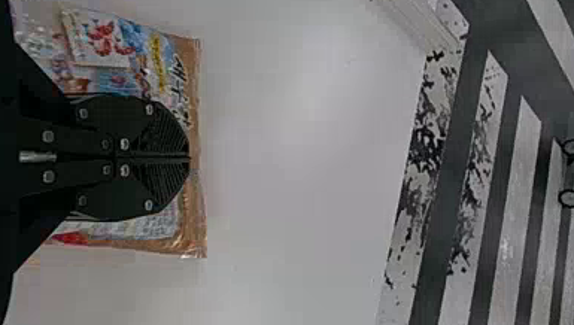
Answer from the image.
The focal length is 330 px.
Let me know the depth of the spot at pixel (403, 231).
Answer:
~174.2 centimetres
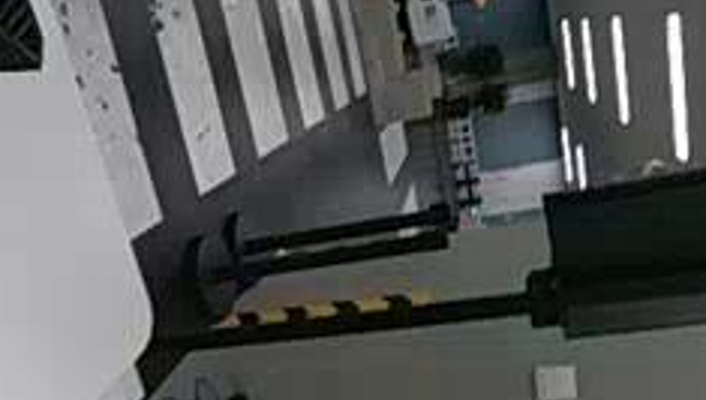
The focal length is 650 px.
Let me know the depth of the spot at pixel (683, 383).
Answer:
~215.8 centimetres
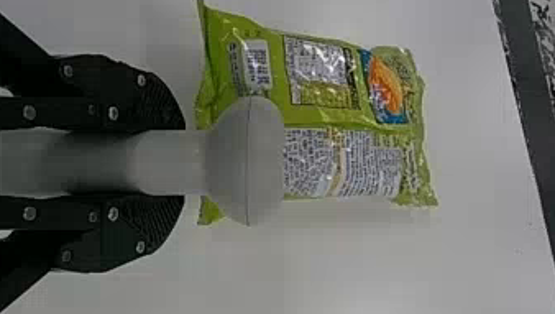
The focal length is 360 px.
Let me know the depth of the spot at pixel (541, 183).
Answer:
~175.9 centimetres
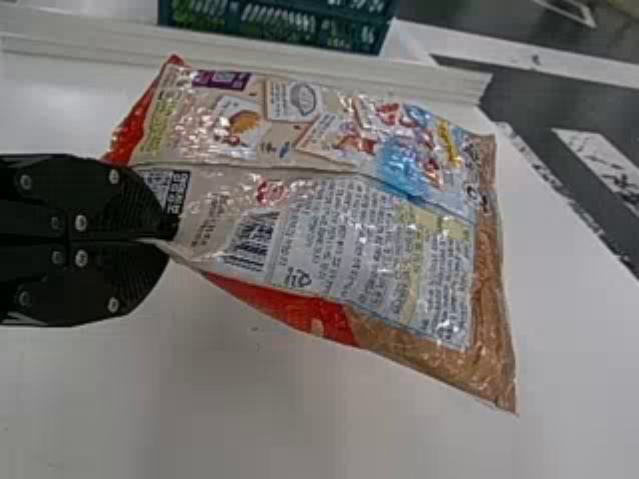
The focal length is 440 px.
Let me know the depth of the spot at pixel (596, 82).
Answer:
~350.5 centimetres
